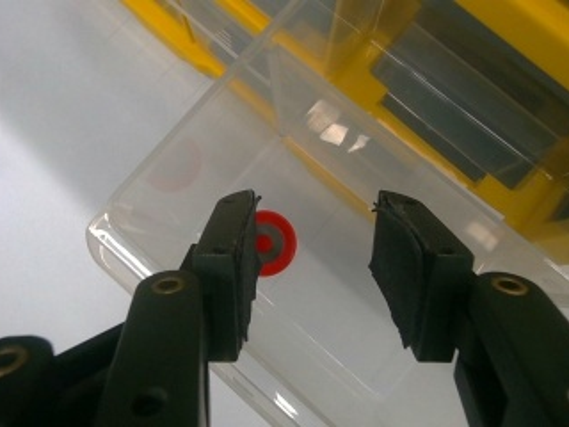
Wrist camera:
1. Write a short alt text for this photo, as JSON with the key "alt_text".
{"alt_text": "A dark two-fingered gripper over a transparent bin with a small red ring-shaped item in it"}
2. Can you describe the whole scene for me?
Two dark gripper fingers reach over a clear drawer or bin, with a round red and grey item beside the left finger. Behind it is a yellow frame with more transparent parts, and the surface around it is pale.
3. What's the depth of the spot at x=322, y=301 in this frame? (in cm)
29.0 cm
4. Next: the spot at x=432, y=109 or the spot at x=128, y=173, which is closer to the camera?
The spot at x=432, y=109
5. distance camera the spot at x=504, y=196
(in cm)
18.1 cm
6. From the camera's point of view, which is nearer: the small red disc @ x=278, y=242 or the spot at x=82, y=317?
The small red disc @ x=278, y=242
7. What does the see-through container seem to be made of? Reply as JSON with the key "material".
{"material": "clear plastic"}
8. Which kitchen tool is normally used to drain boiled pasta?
A colander
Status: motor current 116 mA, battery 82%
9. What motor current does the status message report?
The motor current is 116 mA.
